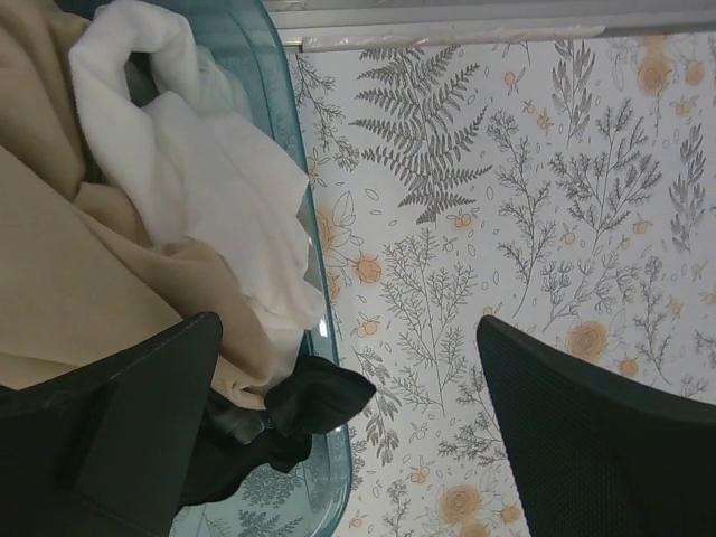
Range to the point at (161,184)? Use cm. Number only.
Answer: 17.6
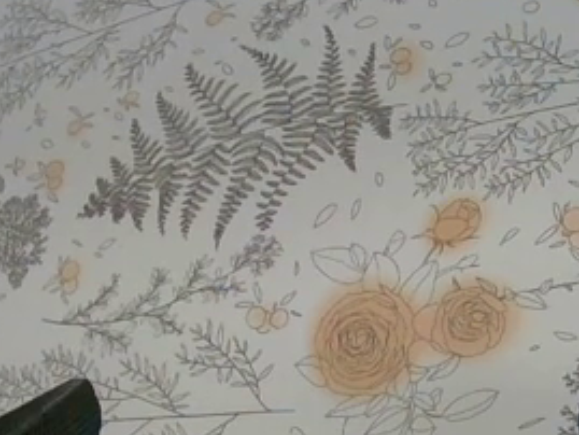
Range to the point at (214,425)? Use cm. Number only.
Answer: 32.7
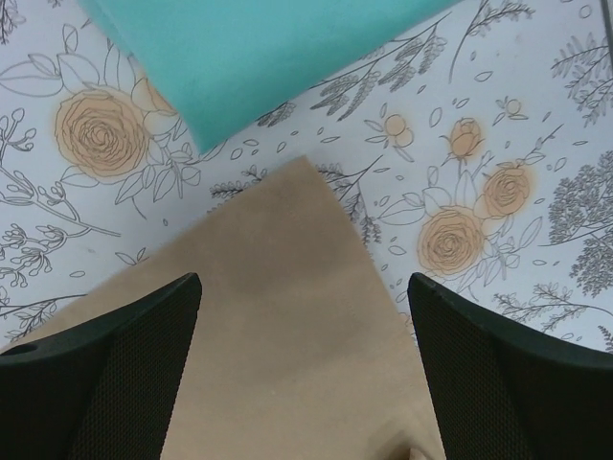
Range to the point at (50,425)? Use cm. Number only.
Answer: 6.5
